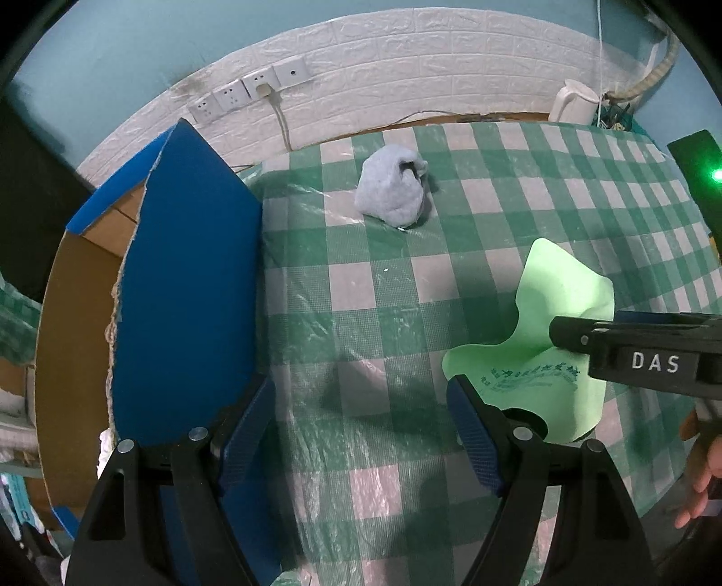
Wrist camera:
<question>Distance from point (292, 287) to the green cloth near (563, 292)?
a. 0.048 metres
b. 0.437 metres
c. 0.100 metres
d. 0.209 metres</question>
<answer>d. 0.209 metres</answer>
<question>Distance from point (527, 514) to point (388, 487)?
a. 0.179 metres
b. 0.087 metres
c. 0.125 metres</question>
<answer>c. 0.125 metres</answer>
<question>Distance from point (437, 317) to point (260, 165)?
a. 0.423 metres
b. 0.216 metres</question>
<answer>b. 0.216 metres</answer>
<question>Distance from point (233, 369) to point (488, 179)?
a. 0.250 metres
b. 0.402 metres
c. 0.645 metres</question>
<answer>a. 0.250 metres</answer>
